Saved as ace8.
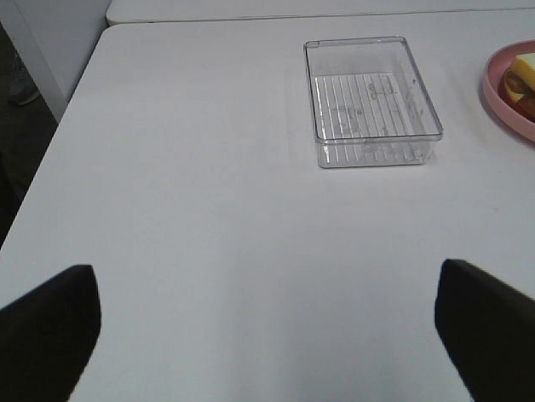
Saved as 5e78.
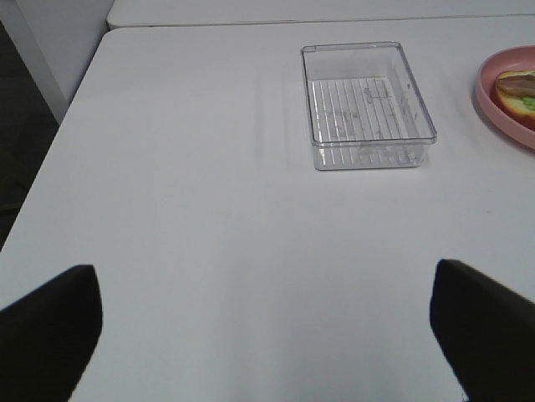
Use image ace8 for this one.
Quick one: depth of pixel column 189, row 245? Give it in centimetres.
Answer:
~42.3 cm
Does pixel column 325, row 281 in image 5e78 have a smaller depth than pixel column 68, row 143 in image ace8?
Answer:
Yes
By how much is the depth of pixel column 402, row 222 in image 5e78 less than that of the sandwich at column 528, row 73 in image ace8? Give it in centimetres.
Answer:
6.8 cm
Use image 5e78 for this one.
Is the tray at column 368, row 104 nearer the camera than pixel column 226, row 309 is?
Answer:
No
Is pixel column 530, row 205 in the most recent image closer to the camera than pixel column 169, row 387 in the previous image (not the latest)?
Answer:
No
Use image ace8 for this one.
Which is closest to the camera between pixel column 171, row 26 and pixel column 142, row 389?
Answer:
Pixel column 142, row 389
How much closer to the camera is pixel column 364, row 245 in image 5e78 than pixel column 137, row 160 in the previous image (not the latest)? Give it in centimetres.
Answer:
8.5 cm
